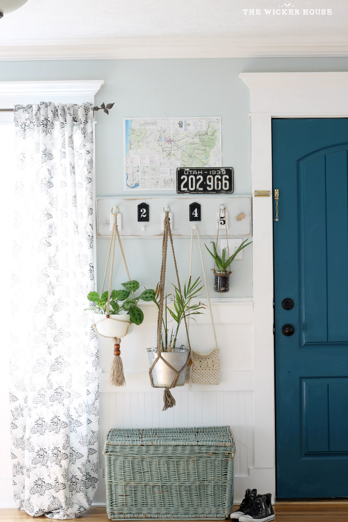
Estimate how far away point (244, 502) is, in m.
2.26
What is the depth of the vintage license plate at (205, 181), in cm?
246.7
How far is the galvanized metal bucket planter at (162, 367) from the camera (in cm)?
225.2
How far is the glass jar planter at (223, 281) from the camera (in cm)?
240.6
